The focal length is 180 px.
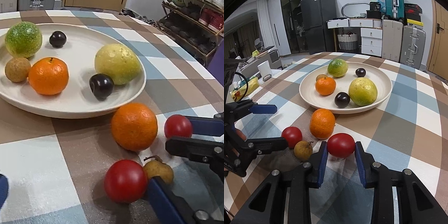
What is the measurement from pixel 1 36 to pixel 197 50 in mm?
1699

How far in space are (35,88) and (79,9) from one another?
2.417 metres

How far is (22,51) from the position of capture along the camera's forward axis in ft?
0.691

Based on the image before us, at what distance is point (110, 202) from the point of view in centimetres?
14.2

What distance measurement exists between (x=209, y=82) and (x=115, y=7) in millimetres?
2467

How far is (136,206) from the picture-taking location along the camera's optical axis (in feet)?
0.476

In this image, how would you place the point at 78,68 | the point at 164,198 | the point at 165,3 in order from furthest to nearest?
the point at 165,3
the point at 78,68
the point at 164,198

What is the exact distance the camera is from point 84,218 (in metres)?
0.125

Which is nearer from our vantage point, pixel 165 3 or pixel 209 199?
pixel 209 199

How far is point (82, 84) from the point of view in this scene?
231 mm

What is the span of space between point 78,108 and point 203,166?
0.567 ft

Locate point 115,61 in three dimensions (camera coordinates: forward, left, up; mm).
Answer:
(215, -5, 61)

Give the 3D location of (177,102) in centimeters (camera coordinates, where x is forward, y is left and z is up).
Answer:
(28.1, -10.7, 1.7)

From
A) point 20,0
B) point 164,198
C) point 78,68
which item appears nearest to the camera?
point 164,198

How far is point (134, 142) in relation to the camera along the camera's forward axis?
16.8cm

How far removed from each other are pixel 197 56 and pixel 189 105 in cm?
158.3

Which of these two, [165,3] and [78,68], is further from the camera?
[165,3]

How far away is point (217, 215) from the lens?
160mm

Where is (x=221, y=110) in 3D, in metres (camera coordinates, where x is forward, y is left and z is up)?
(0.321, -0.225, 0.008)

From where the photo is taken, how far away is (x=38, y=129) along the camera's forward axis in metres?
0.169

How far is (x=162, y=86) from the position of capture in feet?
0.978

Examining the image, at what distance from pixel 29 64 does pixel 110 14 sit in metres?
0.450

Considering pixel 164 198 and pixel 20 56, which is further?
pixel 20 56
